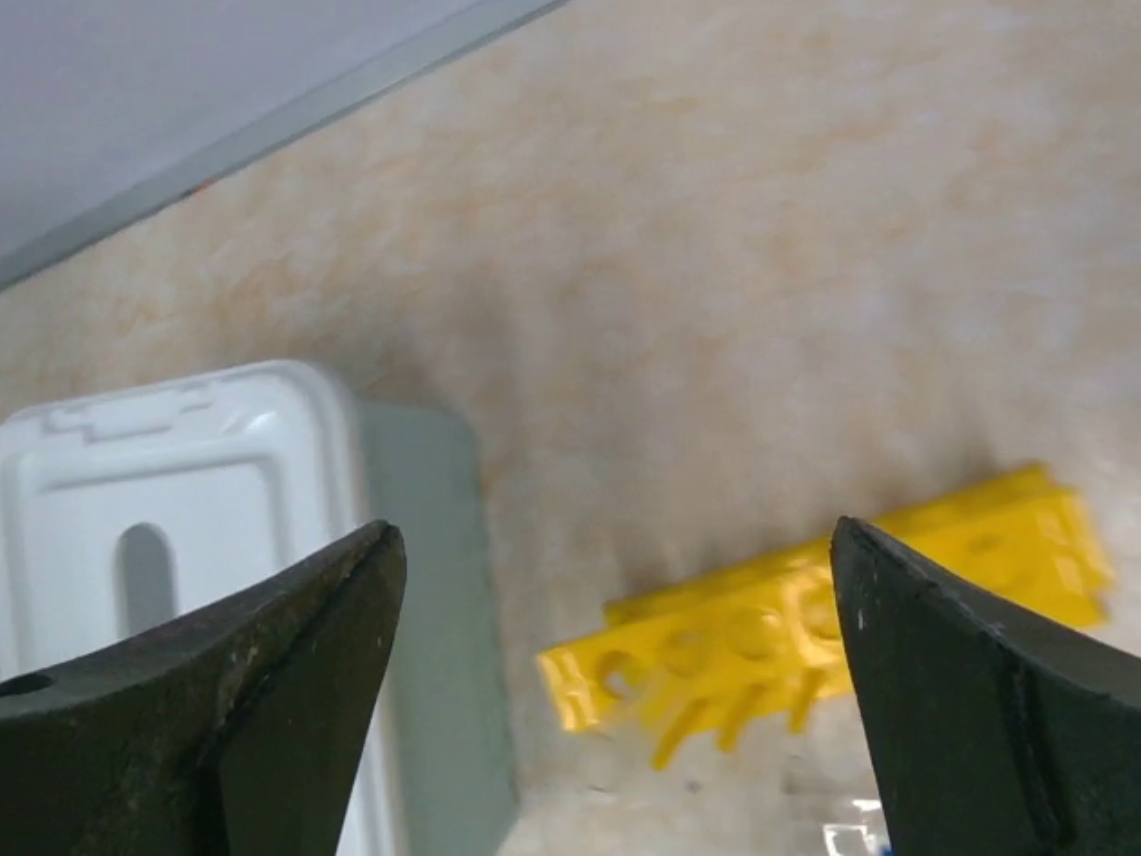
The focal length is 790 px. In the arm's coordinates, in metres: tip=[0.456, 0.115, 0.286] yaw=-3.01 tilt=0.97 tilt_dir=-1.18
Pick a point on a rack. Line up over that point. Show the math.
Rack: at (722, 643)
Going straight down, the gripper lands at: (806, 493)
Gap right in the image ≈ -0.022 m
Gap up in the image ≈ -0.060 m
Image right, in the arm's axes = (cos(yaw), sin(yaw)) = (cos(-3.01), sin(-3.01)) = (-0.991, -0.131)
Image up, in the arm's axes = (-sin(yaw), cos(yaw)) = (0.131, -0.991)
Move = gap right * image right + gap up * image up = -0.022 * (-0.991, -0.131) + (-0.060) * (0.131, -0.991) = (0.014, 0.062) m
Target = tip + move = (0.456, 0.115) + (0.014, 0.062) = (0.470, 0.177) m
Distance to move = sqrt(0.014^2 + 0.062^2) = 0.064 m
Lined up to begin with (within 0.02 m)? 0.064 >= 0.02, so no
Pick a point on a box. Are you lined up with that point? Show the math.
Box: at (161, 513)
Going straight down, the gripper lands at: (806, 493)
Gap right in the image ≈ -0.251 m
Gap up in the image ≈ -0.008 m
Image right, in the arm's axes = (cos(yaw), sin(yaw)) = (cos(-3.01), sin(-3.01)) = (-0.991, -0.131)
Image up, in the arm's axes = (-sin(yaw), cos(yaw)) = (0.131, -0.991)
Move = gap right * image right + gap up * image up = -0.251 * (-0.991, -0.131) + (-0.008) * (0.131, -0.991) = (0.248, 0.041) m
Target = tip + move = (0.456, 0.115) + (0.248, 0.041) = (0.704, 0.156) m
Distance to move = sqrt(0.248^2 + 0.041^2) = 0.251 m
Lined up (within 0.02 m)? 0.251 >= 0.02, so no
